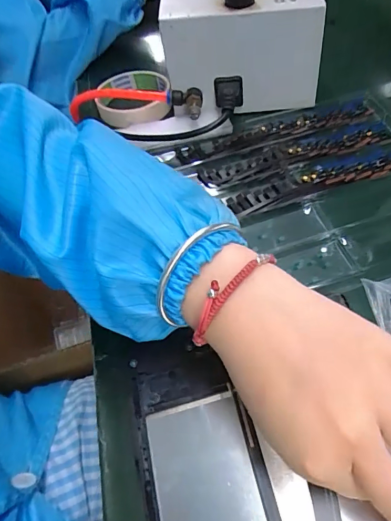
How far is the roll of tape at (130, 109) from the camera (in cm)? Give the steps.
Endpoints: (95, 105), (169, 105)
True span ≈ 8.5 cm
Span in pixels = 169 - 95 = 74 px
Focal length ≈ 400 px
Distance = focal length · true span / span in pixels = 400 · 8.5 / 74 = 45.9 cm
